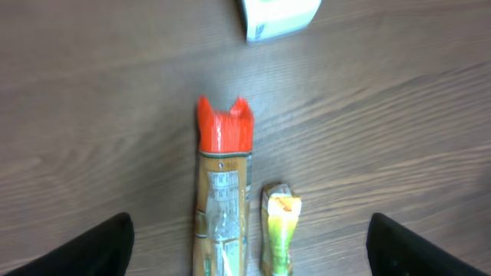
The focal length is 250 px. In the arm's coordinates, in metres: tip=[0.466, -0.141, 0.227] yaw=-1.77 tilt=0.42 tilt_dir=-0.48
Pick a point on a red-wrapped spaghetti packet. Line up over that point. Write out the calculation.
Red-wrapped spaghetti packet: pixel (225, 126)
Going straight down, the gripper lands at: (224, 159)
Offset right in the picture ≈ 0.002 m
Offset up in the picture ≈ 0.038 m
Picture right, in the arm's axes = (cos(yaw), sin(yaw)) = (cos(-1.77), sin(-1.77)) = (-0.198, -0.980)
Picture up, in the arm's axes = (-sin(yaw), cos(yaw)) = (0.980, -0.198)
Move = offset right * picture right + offset up * picture up = 0.002 * (-0.198, -0.980) + 0.038 * (0.980, -0.198) = (0.037, -0.009) m
Goal = tip + move = (0.466, -0.141) + (0.037, -0.009) = (0.503, -0.150) m
Length of the move = sqrt(0.037^2 + (-0.009)^2) = 0.038 m
Lined up already (within 0.02 m)? 0.038 >= 0.02, so no
